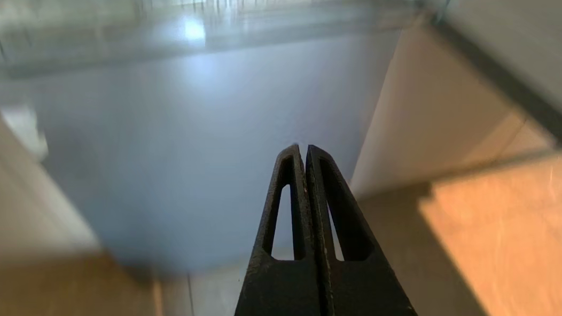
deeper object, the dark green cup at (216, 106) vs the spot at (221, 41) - not in the image
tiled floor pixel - (508, 251)
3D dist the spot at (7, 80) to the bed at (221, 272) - no bed in this image
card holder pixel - not in this picture
